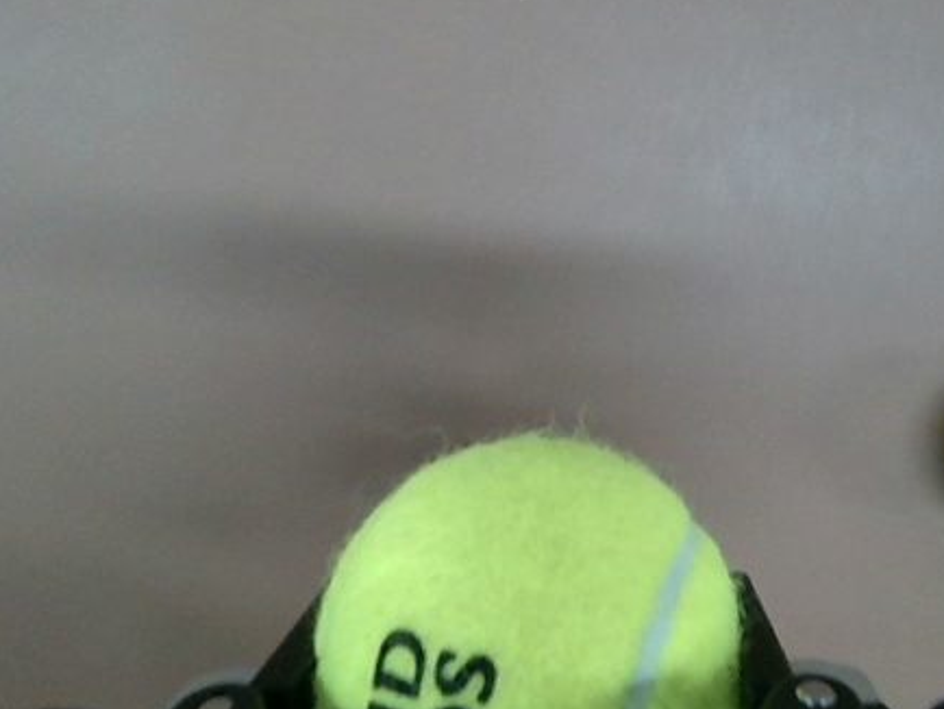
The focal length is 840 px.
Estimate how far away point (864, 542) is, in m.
0.345
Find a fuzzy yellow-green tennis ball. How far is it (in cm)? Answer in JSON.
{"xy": [529, 625], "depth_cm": 10.7}
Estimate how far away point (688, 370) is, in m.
0.341
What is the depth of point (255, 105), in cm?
33.6
